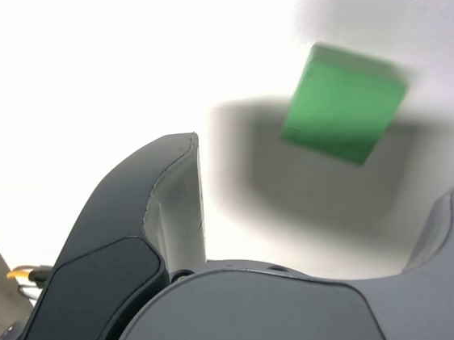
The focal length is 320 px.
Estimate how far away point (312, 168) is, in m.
0.197
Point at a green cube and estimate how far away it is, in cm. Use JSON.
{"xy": [348, 95], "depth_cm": 13.2}
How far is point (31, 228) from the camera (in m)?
0.343
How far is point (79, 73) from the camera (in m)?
0.219
